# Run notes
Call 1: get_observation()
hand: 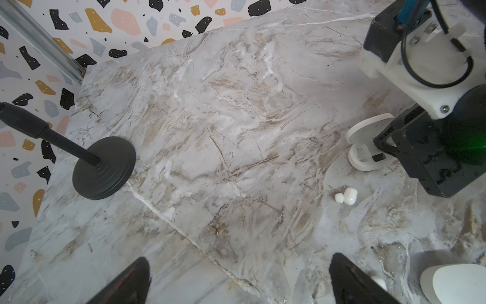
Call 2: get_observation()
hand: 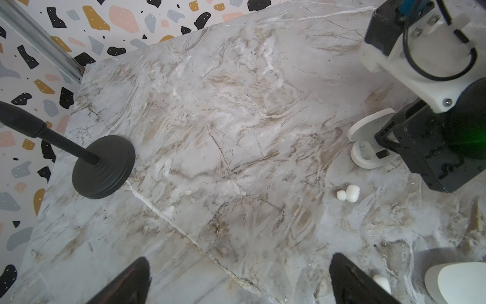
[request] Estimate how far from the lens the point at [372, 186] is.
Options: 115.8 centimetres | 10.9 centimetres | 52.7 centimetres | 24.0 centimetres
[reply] 24.0 centimetres
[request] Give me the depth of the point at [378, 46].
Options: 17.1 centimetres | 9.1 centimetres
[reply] 17.1 centimetres
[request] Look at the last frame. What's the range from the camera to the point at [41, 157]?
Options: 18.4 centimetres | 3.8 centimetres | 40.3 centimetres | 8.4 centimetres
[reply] 40.3 centimetres
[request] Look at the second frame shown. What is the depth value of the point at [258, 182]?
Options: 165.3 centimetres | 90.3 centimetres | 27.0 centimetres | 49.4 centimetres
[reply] 27.0 centimetres
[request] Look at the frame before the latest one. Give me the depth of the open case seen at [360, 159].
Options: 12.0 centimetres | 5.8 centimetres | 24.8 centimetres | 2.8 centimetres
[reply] 24.8 centimetres
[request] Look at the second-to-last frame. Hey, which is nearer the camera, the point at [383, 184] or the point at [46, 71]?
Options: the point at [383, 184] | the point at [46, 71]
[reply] the point at [383, 184]
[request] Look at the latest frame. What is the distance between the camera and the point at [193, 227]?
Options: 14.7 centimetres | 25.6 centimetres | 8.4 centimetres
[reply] 25.6 centimetres
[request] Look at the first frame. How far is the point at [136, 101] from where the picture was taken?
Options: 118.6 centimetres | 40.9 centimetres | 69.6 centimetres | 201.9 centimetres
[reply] 40.9 centimetres
